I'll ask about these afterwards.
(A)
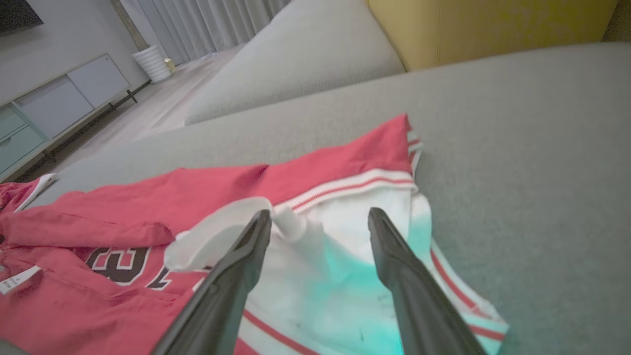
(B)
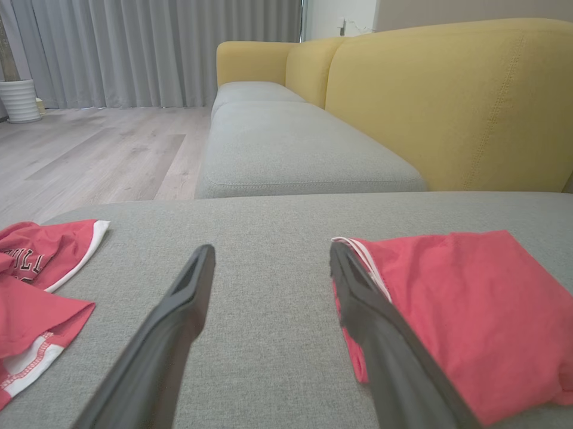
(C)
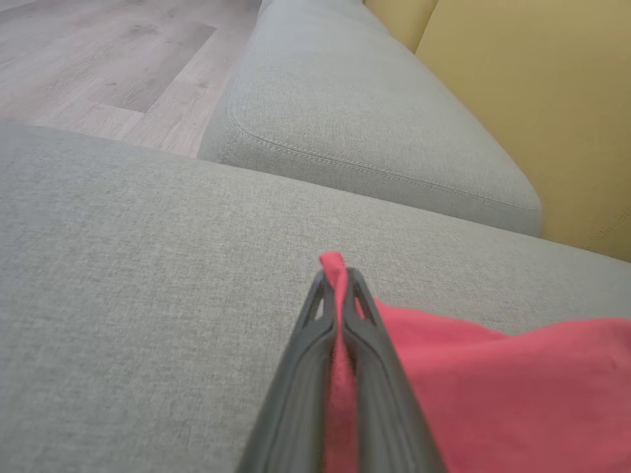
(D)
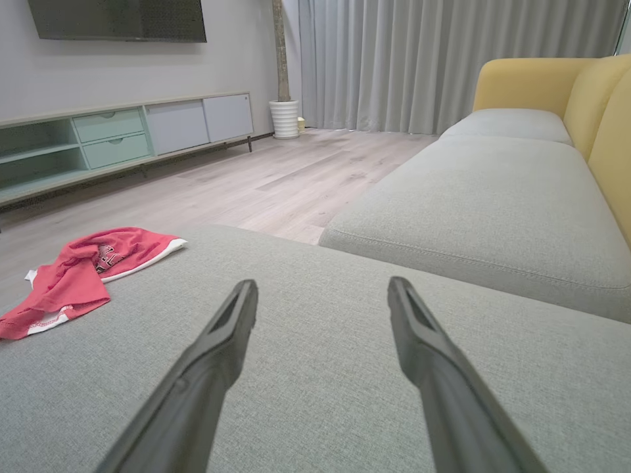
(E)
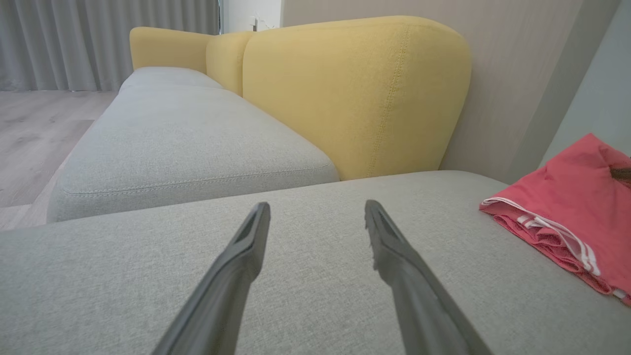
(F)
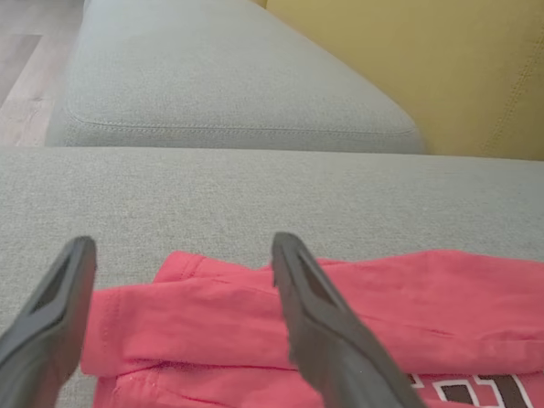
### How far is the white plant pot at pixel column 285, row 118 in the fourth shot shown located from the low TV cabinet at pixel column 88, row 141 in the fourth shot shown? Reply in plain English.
The segment joining the white plant pot at pixel column 285, row 118 in the fourth shot shown and the low TV cabinet at pixel column 88, row 141 in the fourth shot shown has a length of 205 centimeters.

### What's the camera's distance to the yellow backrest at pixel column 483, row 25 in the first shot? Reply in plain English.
The camera is separated from the yellow backrest at pixel column 483, row 25 in the first shot by 38 centimeters.

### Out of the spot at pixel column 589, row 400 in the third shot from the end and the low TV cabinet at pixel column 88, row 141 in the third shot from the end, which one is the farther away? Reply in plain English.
Of the spot at pixel column 589, row 400 in the third shot from the end and the low TV cabinet at pixel column 88, row 141 in the third shot from the end, the one with the larger depth is the low TV cabinet at pixel column 88, row 141 in the third shot from the end.

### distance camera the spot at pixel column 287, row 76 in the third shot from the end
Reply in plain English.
The estimated depth of the spot at pixel column 287, row 76 in the third shot from the end from the camera is 348 centimeters.

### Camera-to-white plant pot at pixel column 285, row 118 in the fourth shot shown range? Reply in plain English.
The white plant pot at pixel column 285, row 118 in the fourth shot shown sits 355 centimeters from the camera.

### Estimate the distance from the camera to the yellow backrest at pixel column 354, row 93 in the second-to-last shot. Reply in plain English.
The yellow backrest at pixel column 354, row 93 in the second-to-last shot appears at a camera distance of 59 centimeters.

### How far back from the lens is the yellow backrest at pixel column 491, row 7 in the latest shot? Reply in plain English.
In camera coordinates, the yellow backrest at pixel column 491, row 7 in the latest shot has a depth of 69 centimeters.

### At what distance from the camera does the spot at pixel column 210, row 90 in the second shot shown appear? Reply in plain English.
Seen from the camera, the spot at pixel column 210, row 90 in the second shot shown lies at a depth of 353 centimeters.

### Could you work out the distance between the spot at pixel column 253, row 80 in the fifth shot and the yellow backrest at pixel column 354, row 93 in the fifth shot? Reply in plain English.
The real-world distance between the spot at pixel column 253, row 80 in the fifth shot and the yellow backrest at pixel column 354, row 93 in the fifth shot is approximately 80 centimeters.

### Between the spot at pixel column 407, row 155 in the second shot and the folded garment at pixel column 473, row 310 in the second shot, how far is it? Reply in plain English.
The folded garment at pixel column 473, row 310 in the second shot and the spot at pixel column 407, row 155 in the second shot are 72 centimeters apart.

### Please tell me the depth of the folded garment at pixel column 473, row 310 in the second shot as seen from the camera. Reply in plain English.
From the lens, the folded garment at pixel column 473, row 310 in the second shot is about 24 centimeters away.

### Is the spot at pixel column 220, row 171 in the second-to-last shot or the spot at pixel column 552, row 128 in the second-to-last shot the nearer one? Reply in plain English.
Weighing the spot at pixel column 220, row 171 in the second-to-last shot against the spot at pixel column 552, row 128 in the second-to-last shot for camera distance, the nearer is the spot at pixel column 220, row 171 in the second-to-last shot.

